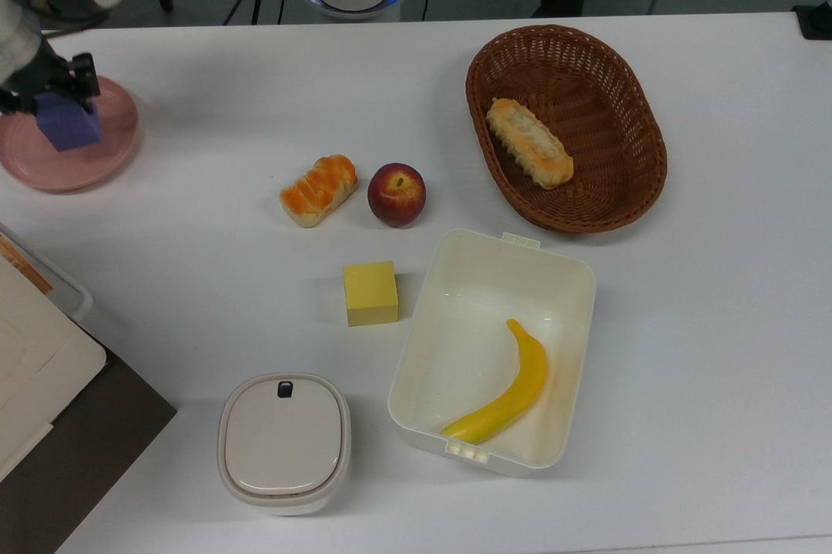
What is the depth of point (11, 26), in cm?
68.4
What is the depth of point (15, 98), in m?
0.86
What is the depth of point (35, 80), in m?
0.77
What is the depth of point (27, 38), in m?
0.71
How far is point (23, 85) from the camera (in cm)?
76.6
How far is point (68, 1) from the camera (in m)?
0.64
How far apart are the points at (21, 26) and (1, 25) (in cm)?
2.5
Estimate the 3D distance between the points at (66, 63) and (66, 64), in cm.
0.1
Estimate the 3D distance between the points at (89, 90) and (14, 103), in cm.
9.4
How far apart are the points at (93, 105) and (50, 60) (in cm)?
12.7
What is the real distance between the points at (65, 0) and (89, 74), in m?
0.19
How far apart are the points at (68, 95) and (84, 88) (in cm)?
2.7
